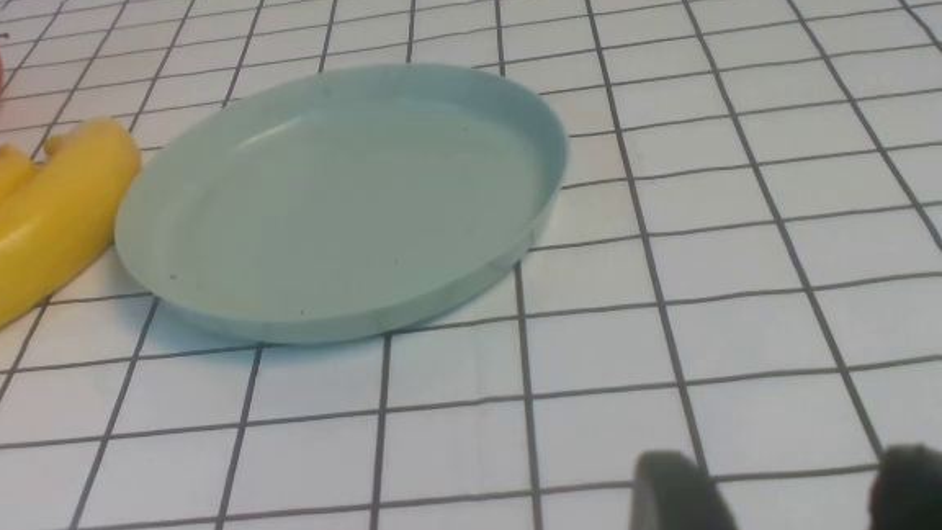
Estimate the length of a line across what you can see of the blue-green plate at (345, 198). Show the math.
Real size ≈ 18.9 cm
Edges: (123, 263), (567, 148)
Apparent size = √((567 − 123)² + (263 − 148)²) = 459 px
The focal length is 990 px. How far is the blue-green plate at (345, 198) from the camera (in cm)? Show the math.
Depth = focal length × real size ÷ apparent size = 990 × 18.9 ÷ 459 = 40.8 cm
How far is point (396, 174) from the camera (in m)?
0.45
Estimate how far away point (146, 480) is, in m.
0.33
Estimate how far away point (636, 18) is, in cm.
53.7
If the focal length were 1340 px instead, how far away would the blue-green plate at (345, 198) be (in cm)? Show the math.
Depth = focal length × real size ÷ apparent size = 1340 × 18.9 ÷ 459 = 55.2 cm
